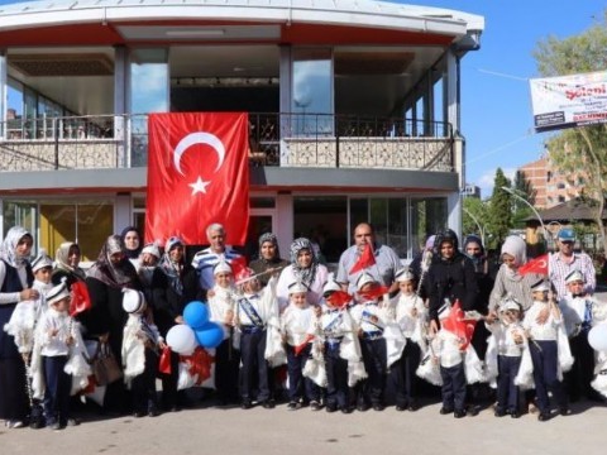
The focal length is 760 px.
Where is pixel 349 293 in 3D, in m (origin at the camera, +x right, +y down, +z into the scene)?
(0.46, 0.66, 7.57)

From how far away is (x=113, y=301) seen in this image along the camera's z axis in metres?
7.07

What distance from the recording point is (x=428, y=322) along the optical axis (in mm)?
7500

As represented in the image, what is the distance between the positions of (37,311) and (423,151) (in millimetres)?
11834

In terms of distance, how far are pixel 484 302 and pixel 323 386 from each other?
73.5 inches

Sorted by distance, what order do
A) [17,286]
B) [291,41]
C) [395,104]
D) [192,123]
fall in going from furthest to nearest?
1. [395,104]
2. [291,41]
3. [192,123]
4. [17,286]

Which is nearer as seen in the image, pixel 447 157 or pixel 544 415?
pixel 544 415

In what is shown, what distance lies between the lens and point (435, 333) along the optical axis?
7.28 meters

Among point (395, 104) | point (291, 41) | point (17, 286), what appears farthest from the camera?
point (395, 104)

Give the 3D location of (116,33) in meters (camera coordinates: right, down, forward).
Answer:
(-4.00, -4.17, 16.45)

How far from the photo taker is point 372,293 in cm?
738

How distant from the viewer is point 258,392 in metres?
7.58

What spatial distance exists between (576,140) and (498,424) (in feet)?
78.2

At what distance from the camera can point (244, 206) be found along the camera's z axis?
1438cm

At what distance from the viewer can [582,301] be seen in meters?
7.50

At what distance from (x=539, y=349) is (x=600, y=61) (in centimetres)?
2340

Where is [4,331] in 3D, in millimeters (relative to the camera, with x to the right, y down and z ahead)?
(-2624, 916, 6735)

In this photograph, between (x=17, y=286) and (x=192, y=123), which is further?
(x=192, y=123)

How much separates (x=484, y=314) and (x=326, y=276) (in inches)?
64.0

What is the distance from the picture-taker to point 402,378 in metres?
7.44

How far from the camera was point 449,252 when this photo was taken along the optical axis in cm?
731

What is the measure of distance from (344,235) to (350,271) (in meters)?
9.74
